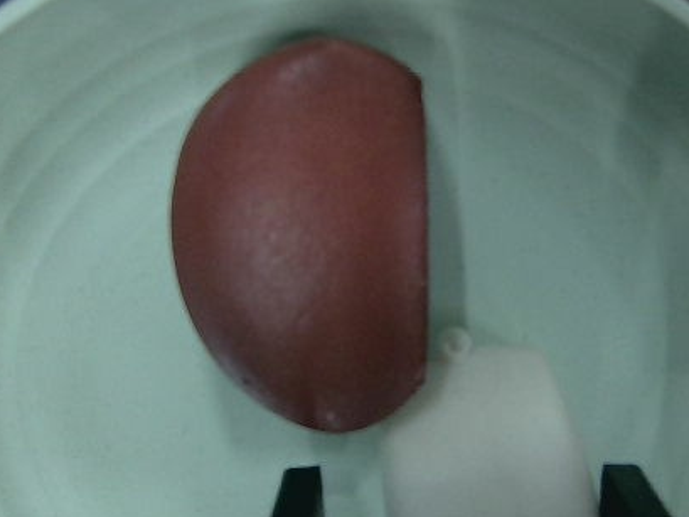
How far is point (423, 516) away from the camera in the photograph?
0.135m

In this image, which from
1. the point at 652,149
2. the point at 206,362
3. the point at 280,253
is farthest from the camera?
the point at 206,362

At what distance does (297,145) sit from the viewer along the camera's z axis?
11.3cm

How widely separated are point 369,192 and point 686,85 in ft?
0.195

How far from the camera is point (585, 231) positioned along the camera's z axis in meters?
0.152

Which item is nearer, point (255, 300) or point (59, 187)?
point (255, 300)

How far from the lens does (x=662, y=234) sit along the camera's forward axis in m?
0.149

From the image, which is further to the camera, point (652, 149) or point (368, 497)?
point (368, 497)

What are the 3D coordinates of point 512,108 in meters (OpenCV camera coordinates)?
(0.031, -0.028, 0.143)

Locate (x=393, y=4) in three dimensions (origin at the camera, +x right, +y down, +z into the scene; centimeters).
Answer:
(0.8, -4.3, 13.1)

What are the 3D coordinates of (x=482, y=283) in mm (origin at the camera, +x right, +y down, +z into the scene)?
(28, 5, 157)

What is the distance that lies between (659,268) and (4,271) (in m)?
0.127

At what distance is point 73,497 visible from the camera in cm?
17.2

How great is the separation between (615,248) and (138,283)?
95 millimetres

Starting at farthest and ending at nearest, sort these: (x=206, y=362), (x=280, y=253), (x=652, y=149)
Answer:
(x=206, y=362)
(x=652, y=149)
(x=280, y=253)

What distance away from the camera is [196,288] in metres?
0.122

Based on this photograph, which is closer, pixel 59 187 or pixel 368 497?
pixel 59 187

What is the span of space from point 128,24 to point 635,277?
0.106 m

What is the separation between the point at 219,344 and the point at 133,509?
7.1 cm

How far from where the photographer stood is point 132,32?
13.0cm

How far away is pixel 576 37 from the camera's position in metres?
0.130

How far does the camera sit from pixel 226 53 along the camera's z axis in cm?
13.7
